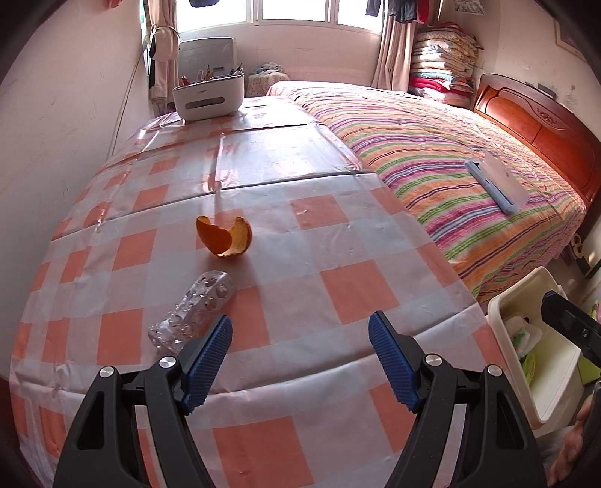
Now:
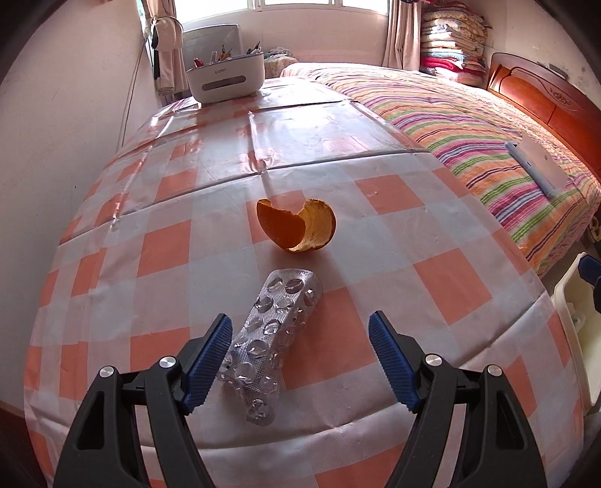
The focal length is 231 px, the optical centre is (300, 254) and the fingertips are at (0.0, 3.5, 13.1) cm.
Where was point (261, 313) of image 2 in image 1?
[187, 300]
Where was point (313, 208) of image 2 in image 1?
[239, 224]
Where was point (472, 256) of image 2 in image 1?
[387, 267]
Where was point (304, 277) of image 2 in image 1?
[219, 277]
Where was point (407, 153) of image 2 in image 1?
[350, 174]
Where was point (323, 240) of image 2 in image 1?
[241, 249]
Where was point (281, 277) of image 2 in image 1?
[205, 276]
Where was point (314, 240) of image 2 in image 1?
[236, 249]
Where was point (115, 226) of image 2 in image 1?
[99, 229]
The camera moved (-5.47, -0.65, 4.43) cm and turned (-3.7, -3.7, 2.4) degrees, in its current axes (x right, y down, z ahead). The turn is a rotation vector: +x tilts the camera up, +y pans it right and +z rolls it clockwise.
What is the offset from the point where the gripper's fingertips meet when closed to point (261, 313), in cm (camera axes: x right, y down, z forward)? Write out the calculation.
In image 1: (187, 300)
Lens distortion: too large to triangulate
Estimated depth ≈ 12.8 cm
Right of the camera = (x - centre x) * depth / focal length = (261 - 300) * 12.8 / 231 = -2.2 cm
Down from the camera = (y - centre y) * depth / focal length = (313 - 254) * 12.8 / 231 = 3.3 cm
From the fingertips = (right, down, depth) - fingertips = (-2.2, 3.3, 12.8) - (0.0, 3.5, 13.1) = (-2.2, -0.2, -0.3) cm
Between the fingers? maybe
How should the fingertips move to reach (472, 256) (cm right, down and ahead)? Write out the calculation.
In image 1: (387, 267)
Lens distortion: too large to triangulate
Estimated depth ≈ 16.2 cm
Right of the camera ≈ 15.2 cm
Down from the camera ≈ 0.2 cm
From the fingertips = (right, down, depth) - fingertips = (15.2, 0.2, 16.2) - (0.0, 3.5, 13.1) = (15.2, -3.3, 3.1) cm
Between the fingers? no
